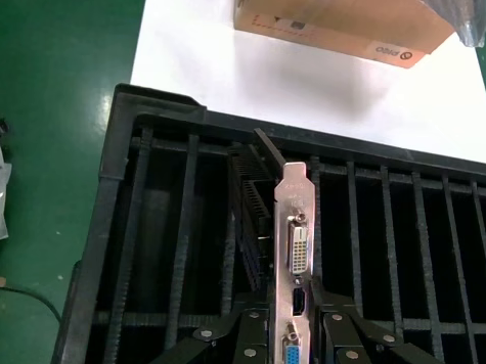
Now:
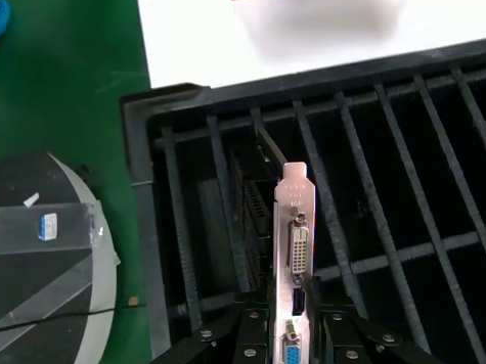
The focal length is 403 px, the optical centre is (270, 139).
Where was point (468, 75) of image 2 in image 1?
[424, 181]
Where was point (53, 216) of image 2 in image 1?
out of view
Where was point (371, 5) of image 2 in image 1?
[354, 86]
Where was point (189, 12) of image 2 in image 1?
[192, 24]
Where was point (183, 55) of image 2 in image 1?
[173, 62]
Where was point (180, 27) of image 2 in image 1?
[179, 34]
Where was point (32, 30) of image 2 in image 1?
out of view
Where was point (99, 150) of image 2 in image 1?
[26, 112]
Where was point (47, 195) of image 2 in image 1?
out of view
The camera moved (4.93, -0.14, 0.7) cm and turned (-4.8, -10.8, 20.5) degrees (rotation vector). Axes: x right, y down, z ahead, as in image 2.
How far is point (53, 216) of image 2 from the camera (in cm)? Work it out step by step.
Match in image 1: out of view, so can't triangulate
Depth by eye ≈ 86.9 cm
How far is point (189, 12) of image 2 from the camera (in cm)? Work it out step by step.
Match in image 1: (192, 24)
Lens distortion: small
Corrected for the turn = (192, 24) rotated by (4.8, 10.8, -20.5) degrees = (225, 12)
Disparity in x = 225 − 189 = 36 px
Pixels from centre = 225 − 270 = -45 px
Depth = (focal length × move right − pixels from centre × move ahead) / disparity = (403 × 4.93 − (-45) × 0.7) / 36 = (1986.79 − (-31.5)) / 36 = 2018.29 / 36 = 56.1 cm
